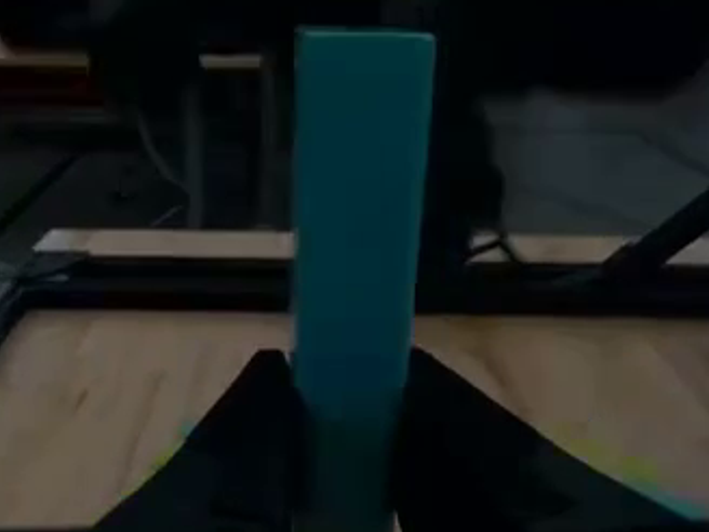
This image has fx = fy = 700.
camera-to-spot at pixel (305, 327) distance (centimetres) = 8.7
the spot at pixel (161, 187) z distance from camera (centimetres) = 319.3
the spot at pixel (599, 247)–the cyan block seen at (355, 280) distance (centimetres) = 68.6
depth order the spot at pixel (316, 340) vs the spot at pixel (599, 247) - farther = spot at pixel (599, 247)
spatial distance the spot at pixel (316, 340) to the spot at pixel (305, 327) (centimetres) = 0.2
